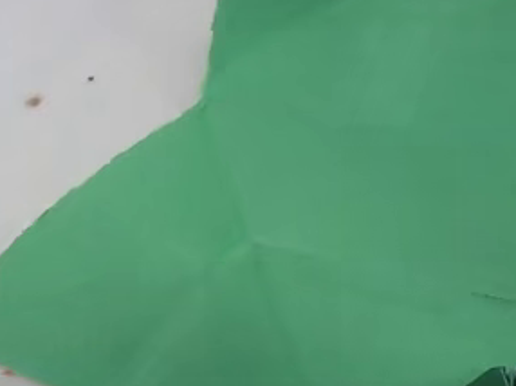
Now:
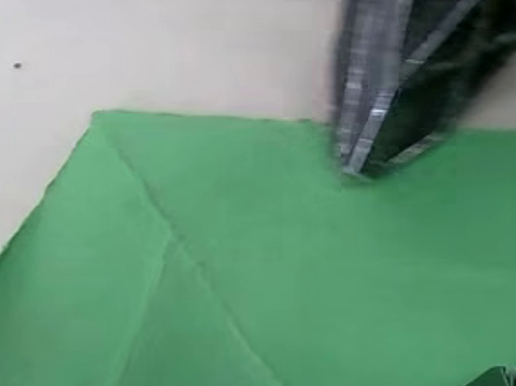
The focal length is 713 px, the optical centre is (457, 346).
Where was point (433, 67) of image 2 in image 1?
moved
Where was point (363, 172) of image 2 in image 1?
moved
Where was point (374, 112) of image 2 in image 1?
moved
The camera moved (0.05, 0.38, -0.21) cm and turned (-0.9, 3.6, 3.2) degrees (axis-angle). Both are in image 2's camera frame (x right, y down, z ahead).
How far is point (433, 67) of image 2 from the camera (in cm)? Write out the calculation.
Same point in image 1: it moved, so can't triangulate
Depth by eye: about 11.5 cm
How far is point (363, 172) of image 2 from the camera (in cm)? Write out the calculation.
Same point in image 1: it moved, so can't triangulate
Depth by eye: about 12.2 cm
